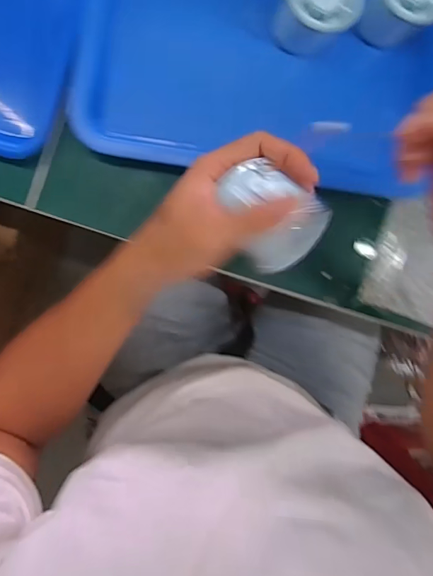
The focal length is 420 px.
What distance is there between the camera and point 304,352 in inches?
22.98

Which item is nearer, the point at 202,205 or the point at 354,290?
the point at 202,205

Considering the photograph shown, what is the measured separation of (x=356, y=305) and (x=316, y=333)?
0.167m

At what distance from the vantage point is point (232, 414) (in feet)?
1.278

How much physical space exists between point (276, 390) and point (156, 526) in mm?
206

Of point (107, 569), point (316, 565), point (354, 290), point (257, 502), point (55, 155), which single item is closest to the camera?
point (107, 569)

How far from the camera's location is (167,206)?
269mm

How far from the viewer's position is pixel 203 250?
0.889 feet

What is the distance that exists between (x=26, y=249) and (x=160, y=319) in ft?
1.364

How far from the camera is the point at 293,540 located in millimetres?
262

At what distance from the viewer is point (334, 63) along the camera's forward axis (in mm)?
393

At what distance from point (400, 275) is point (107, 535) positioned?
33.4 cm

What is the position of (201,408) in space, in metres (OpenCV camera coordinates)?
(-0.016, 0.103, 0.397)

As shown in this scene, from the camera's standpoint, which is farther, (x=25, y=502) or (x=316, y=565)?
(x=25, y=502)

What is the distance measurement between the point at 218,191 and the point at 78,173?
0.171 metres

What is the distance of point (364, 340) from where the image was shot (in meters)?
0.610

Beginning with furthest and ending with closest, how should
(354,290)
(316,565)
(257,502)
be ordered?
(354,290) → (257,502) → (316,565)

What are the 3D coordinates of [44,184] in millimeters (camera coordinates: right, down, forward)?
(-158, -96, 362)

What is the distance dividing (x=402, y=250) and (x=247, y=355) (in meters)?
0.223

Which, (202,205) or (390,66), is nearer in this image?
(202,205)

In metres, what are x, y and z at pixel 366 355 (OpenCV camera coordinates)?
(0.196, 0.082, 0.615)

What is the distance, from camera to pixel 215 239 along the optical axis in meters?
0.267

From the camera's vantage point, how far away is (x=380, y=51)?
387 mm
